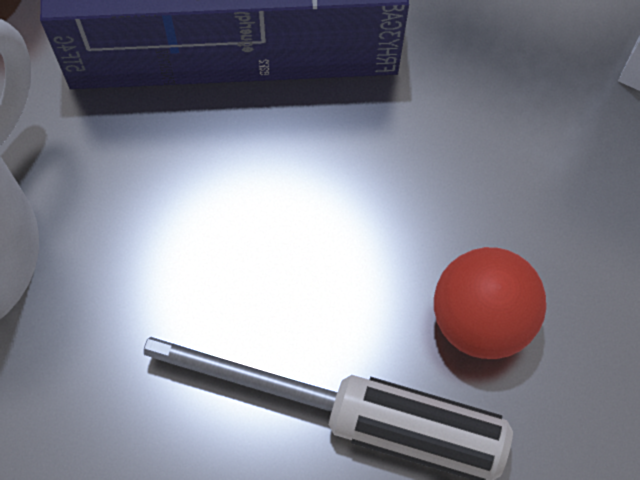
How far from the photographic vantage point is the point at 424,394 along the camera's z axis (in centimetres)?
43.3

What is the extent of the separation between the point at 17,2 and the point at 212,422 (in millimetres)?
207

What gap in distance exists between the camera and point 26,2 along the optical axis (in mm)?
507

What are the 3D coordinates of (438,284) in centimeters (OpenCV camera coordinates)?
(4.5, 1.7, 43.8)

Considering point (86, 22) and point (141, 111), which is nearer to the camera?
point (86, 22)

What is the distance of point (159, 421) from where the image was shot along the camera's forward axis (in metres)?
0.446

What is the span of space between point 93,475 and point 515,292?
6.85 inches

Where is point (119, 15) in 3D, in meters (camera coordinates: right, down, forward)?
(-0.076, -0.086, 0.438)

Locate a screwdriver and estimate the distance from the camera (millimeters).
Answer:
(376, 414), 423 millimeters

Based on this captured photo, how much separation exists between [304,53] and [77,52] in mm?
92

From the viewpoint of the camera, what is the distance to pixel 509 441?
1.387 feet

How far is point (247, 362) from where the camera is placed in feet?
1.490

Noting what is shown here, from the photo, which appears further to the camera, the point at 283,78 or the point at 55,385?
the point at 283,78

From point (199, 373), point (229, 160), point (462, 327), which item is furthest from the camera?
point (229, 160)

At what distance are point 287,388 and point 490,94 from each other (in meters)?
0.158

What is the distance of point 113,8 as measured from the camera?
439 mm

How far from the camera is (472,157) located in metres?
0.484

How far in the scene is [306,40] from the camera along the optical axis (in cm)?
46.3
